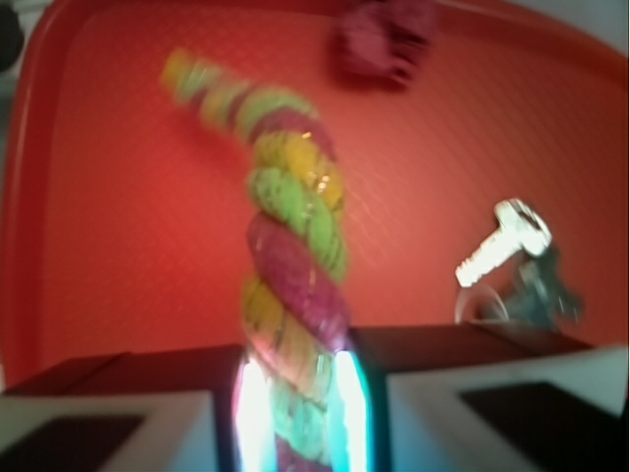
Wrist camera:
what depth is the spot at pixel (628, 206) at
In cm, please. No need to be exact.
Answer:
The spot at pixel (628, 206) sits about 17 cm away.
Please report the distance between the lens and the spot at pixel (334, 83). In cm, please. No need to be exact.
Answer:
About 16 cm from the camera.
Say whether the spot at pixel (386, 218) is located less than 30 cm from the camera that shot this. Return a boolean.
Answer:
True
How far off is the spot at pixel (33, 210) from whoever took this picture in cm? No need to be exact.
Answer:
About 16 cm from the camera.
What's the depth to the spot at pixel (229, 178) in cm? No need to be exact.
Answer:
Looks like 17 cm.
